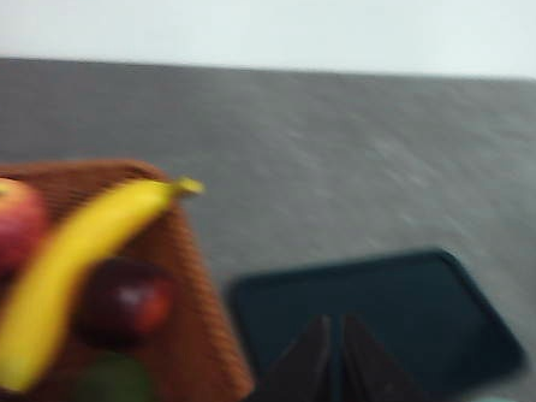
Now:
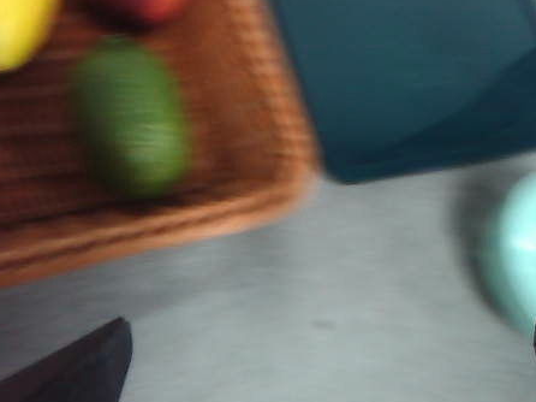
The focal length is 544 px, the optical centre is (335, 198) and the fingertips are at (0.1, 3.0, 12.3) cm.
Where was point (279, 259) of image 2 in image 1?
out of view
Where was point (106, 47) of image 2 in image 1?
[101, 362]
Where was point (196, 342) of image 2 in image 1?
out of view
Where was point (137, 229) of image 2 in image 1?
out of view
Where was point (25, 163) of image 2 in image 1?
out of view
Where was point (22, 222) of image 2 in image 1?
out of view
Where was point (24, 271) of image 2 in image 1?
out of view
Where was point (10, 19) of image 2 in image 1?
[29, 351]
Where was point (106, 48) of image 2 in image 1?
[102, 361]
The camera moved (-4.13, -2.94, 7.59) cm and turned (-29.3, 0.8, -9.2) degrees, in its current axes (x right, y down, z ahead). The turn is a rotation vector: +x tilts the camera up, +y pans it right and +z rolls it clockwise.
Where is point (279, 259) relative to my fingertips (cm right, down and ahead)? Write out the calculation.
Same point in image 1: out of view, so can't triangulate
Estimated depth: about 32.6 cm
Right of the camera = (x - centre x) * depth / focal length = (279 - 335) * 32.6 / 544 = -3.4 cm
Down from the camera = (y - centre y) * depth / focal length = (259 - 198) * 32.6 / 544 = 3.7 cm
From the fingertips = (right, down, depth) - fingertips = (-3.4, 3.7, 32.6) - (0.1, 3.0, 12.3) = (-3.5, 0.7, 20.3) cm
Is that point where the fingertips would close? no
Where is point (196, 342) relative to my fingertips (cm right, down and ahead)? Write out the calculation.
Same point in image 1: out of view, so can't triangulate
Estimated depth: about 29.4 cm
Right of the camera = (x - centre x) * depth / focal length = (196 - 335) * 29.4 / 544 = -7.5 cm
Down from the camera = (y - centre y) * depth / focal length = (342 - 198) * 29.4 / 544 = 7.8 cm
From the fingertips = (right, down, depth) - fingertips = (-7.5, 7.8, 29.4) - (0.1, 3.0, 12.3) = (-7.6, 4.8, 17.1) cm
Is that point where the fingertips would close? no
